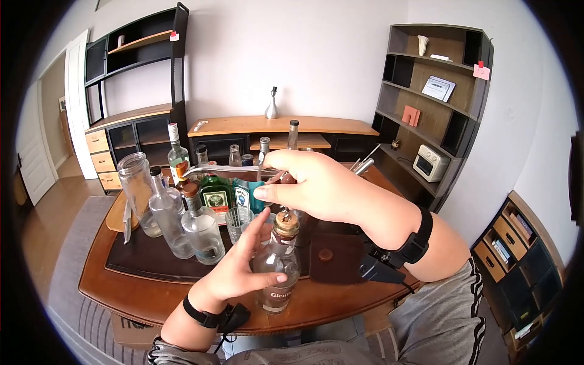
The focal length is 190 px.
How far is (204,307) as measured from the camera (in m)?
0.203

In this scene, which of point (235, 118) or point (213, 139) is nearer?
point (213, 139)

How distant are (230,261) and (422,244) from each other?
252 mm

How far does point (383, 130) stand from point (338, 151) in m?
0.732

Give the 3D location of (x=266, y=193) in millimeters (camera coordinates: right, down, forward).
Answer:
(-34, 16, 189)

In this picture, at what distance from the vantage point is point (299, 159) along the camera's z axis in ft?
0.604

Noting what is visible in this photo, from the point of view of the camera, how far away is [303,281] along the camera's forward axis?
0.428 m

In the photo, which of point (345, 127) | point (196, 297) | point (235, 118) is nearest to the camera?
point (196, 297)

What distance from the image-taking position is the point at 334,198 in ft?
0.568

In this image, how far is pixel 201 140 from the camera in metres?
1.367

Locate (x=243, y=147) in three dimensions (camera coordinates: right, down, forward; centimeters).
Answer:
(-47.8, -25.5, 153.5)

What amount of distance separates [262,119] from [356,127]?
1.027 meters

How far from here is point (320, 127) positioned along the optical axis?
6.254 ft

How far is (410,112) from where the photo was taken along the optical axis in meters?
1.681

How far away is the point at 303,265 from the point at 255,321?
0.207m

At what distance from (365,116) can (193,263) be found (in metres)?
2.341

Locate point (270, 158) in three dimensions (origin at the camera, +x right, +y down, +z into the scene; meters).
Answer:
(-0.029, -0.019, 0.191)

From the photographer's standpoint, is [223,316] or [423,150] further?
[423,150]

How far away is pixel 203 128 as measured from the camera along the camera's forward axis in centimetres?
139.3

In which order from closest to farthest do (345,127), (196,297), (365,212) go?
1. (365,212)
2. (196,297)
3. (345,127)

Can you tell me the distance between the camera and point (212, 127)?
4.698ft

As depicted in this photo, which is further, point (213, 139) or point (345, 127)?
point (345, 127)

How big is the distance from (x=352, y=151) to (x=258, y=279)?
1886 mm
